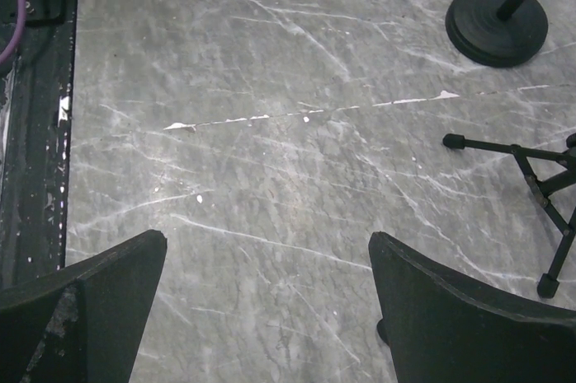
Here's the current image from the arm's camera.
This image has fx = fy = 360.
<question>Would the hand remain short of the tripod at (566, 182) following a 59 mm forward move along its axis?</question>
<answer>Yes</answer>
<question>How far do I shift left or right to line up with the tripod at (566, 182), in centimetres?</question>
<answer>Right: 26 cm</answer>
